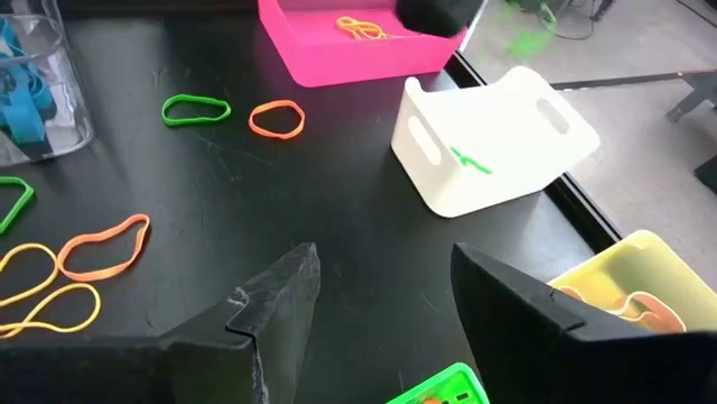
the pink basket at pixel (327, 57) lateral offset:
Left 1.8 inches
the white basket at pixel (506, 124) offset from gripper (L/R):
Right 7.1 inches
fingertips to the small bright green basket at pixel (454, 386):
Right 2.1 inches, then down 5.7 inches, then forward 3.4 inches
